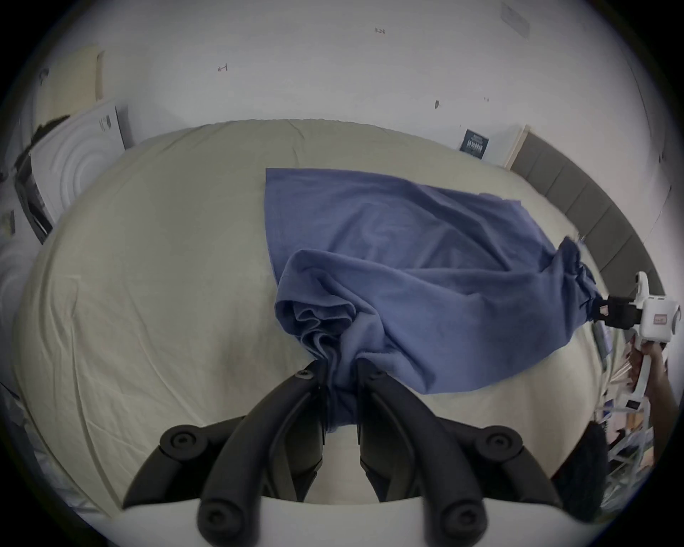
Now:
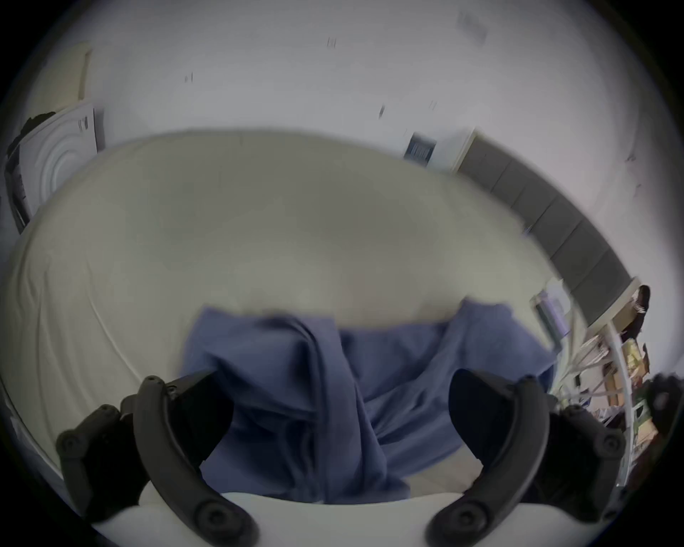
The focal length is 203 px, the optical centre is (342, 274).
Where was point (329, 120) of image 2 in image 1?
[382, 113]
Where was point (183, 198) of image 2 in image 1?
[250, 211]
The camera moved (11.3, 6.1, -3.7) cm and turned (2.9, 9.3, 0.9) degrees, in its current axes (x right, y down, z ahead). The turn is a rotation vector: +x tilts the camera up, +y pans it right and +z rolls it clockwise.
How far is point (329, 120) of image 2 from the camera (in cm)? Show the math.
Same point in image 1: (382, 113)
Lens distortion: too large to triangulate
Depth ≈ 81.0 cm
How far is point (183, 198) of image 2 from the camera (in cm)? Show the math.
Same point in image 1: (250, 211)
Lens distortion: too large to triangulate
Depth ≈ 26.3 cm
